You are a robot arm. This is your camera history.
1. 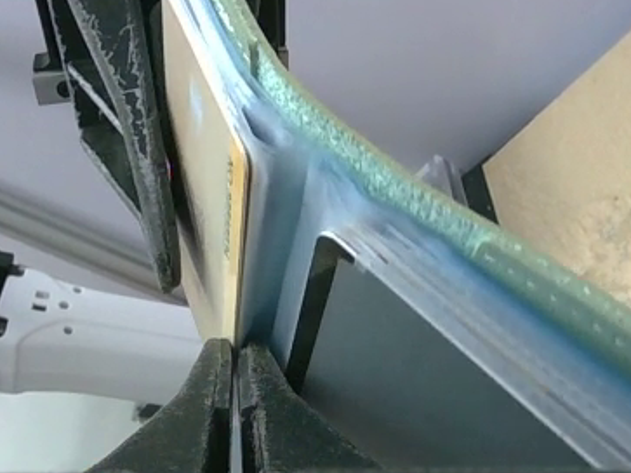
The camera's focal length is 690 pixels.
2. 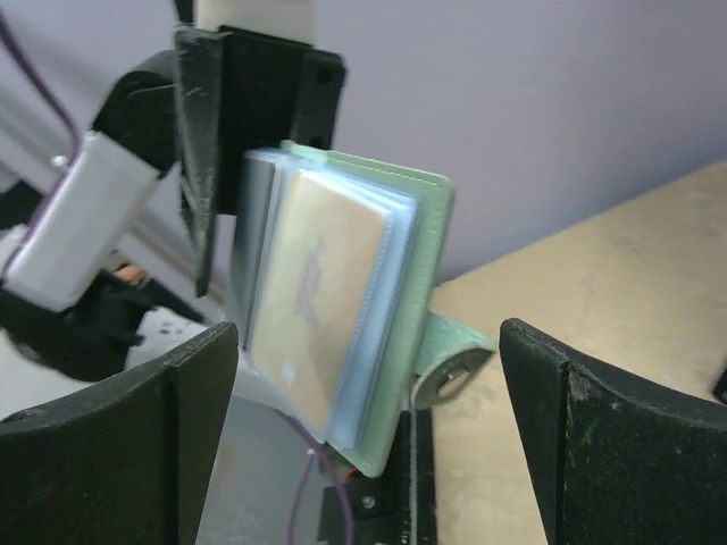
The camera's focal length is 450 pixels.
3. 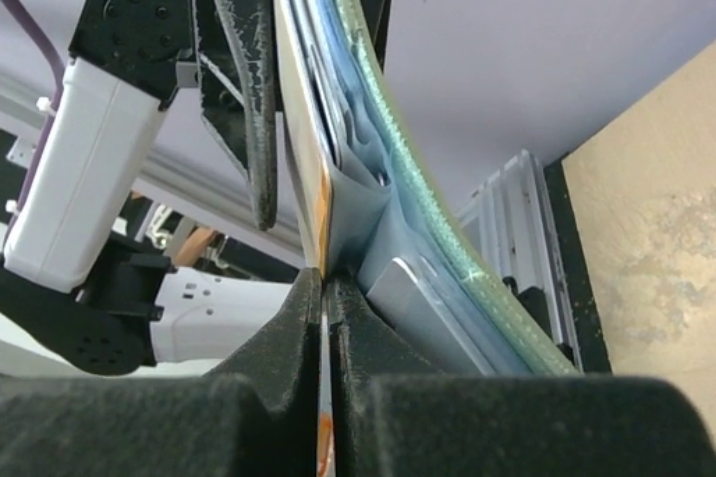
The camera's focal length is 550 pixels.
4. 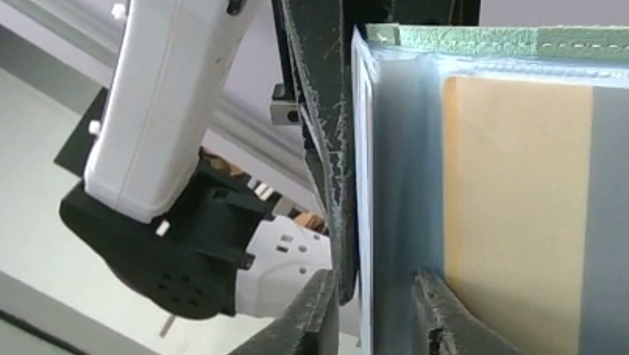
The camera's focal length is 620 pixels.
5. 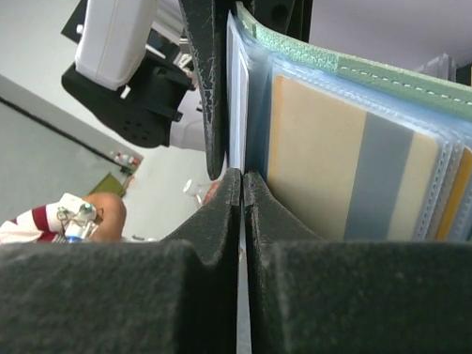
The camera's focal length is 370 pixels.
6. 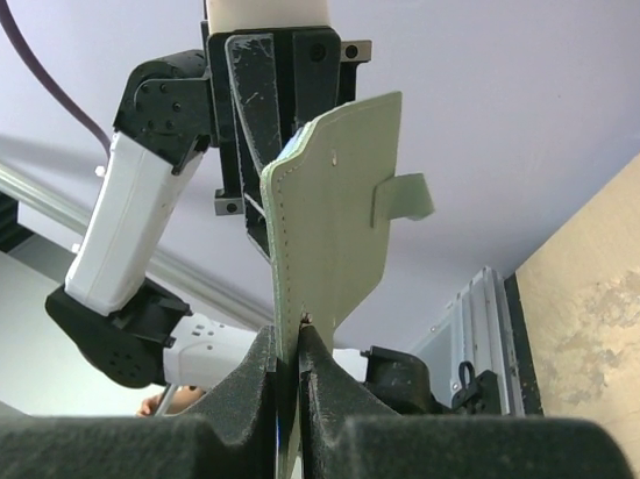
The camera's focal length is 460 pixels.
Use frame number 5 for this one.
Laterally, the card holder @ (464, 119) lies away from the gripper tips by 0.057 m right.
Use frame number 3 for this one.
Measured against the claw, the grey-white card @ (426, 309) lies right.
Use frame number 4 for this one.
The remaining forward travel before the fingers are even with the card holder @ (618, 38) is 0.018 m.
